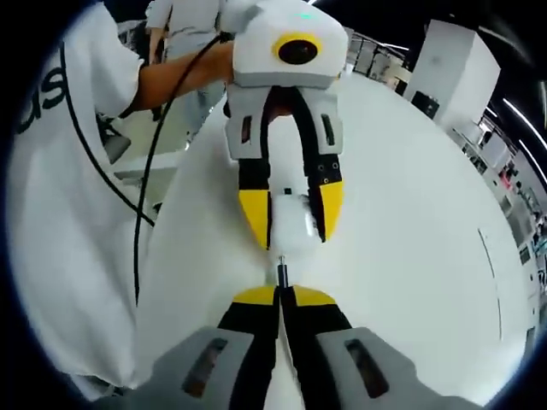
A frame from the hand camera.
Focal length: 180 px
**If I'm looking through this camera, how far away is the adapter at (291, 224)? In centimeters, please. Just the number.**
13.6

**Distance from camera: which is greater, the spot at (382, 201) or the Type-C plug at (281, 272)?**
spot at (382, 201)

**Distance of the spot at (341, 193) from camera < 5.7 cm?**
Nope

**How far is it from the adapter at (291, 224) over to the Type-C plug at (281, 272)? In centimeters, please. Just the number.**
3.8

